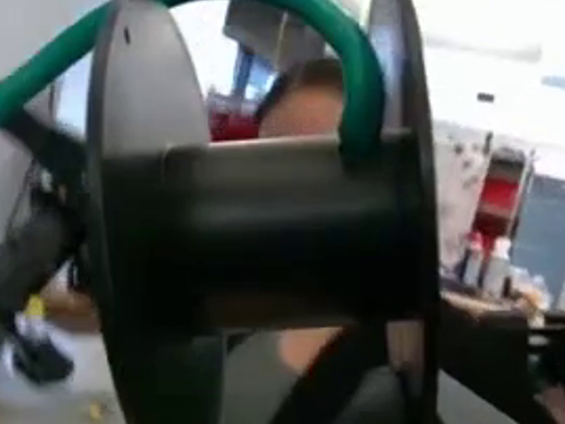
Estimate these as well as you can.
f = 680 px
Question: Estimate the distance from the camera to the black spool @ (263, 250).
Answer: About 10.1cm.

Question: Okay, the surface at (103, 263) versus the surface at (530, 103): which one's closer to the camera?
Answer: The surface at (103, 263).

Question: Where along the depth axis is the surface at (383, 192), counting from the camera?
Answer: About 9.9cm.

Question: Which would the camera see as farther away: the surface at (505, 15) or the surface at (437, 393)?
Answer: The surface at (505, 15).

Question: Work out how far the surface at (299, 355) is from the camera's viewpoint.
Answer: About 70.8cm.

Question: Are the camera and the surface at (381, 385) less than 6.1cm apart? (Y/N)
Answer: N.

